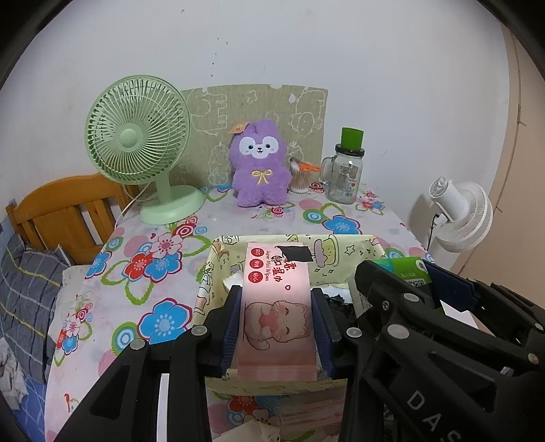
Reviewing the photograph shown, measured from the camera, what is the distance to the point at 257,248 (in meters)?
0.14

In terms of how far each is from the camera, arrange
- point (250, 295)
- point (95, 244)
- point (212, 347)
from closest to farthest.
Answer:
point (212, 347) → point (250, 295) → point (95, 244)

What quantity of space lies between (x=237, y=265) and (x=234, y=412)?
0.578 ft

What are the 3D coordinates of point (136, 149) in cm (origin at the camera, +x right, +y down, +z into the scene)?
(-23.7, -15.2, 27.9)

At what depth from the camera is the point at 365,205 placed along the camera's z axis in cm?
50.6

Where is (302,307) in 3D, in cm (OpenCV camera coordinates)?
(1.5, 3.8, 11.0)

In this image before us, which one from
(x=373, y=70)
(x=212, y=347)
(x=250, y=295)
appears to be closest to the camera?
(x=212, y=347)

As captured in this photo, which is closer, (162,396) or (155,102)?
(162,396)

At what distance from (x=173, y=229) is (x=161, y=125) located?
21.7 centimetres

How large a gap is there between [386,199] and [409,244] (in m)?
0.36

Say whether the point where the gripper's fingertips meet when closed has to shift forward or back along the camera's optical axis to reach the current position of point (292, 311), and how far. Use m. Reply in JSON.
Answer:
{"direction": "back", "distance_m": 0.022}

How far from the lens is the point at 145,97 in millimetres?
235

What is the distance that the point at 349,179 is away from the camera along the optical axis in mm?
462

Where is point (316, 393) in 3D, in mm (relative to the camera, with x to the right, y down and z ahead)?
(46, 170, 178)

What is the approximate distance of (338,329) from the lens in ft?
0.25

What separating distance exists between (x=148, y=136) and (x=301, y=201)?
1.218 ft

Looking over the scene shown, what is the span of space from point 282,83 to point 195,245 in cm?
44.9

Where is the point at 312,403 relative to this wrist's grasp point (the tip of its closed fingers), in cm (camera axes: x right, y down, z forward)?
(4.1, 14.2, 3.9)

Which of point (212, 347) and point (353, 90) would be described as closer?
point (212, 347)

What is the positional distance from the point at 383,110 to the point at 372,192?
0.27m

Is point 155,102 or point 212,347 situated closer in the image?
point 212,347

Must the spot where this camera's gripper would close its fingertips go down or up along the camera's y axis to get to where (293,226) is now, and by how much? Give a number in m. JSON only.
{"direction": "up", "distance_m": 0.058}

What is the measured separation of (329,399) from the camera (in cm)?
17.2

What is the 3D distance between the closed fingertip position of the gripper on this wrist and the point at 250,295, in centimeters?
2.1

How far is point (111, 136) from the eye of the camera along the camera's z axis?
250 millimetres

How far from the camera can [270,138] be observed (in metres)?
0.46

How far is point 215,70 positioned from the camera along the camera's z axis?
38.4 centimetres
